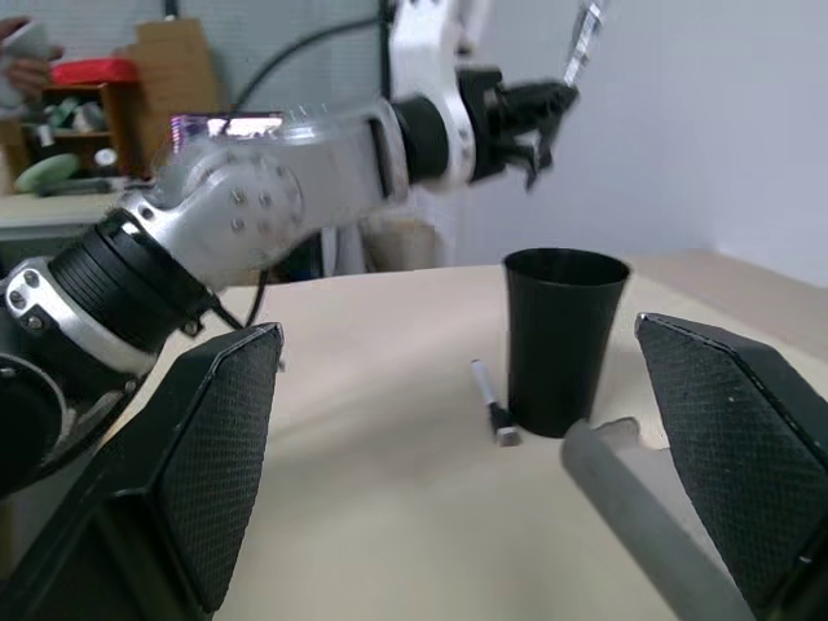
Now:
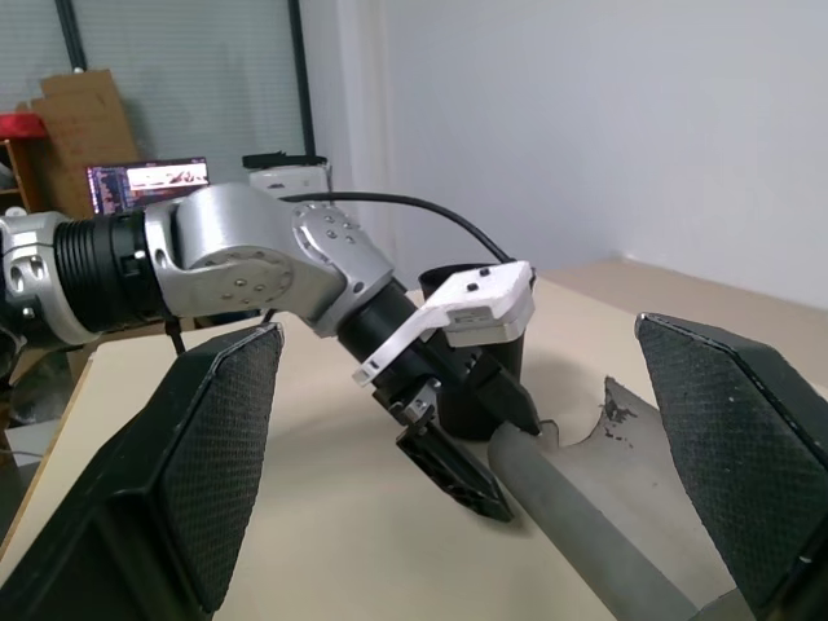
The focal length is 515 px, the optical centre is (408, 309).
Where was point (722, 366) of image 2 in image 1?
on the gripper
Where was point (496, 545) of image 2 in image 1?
[572, 543]
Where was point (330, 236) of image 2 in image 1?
moved
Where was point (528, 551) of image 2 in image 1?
[606, 555]
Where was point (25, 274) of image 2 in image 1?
moved
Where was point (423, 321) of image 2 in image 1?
moved
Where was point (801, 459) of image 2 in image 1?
on the gripper
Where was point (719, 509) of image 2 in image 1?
on the gripper
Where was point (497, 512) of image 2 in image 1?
moved
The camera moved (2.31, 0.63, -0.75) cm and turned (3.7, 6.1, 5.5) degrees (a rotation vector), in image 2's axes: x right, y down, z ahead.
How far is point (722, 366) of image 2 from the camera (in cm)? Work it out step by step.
Same point in image 1: it moves with the camera, so can't triangulate
Depth by eye: about 7.5 cm
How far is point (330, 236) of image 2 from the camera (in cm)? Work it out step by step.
Same point in image 1: it moved, so can't triangulate
Depth by eye: about 28.8 cm
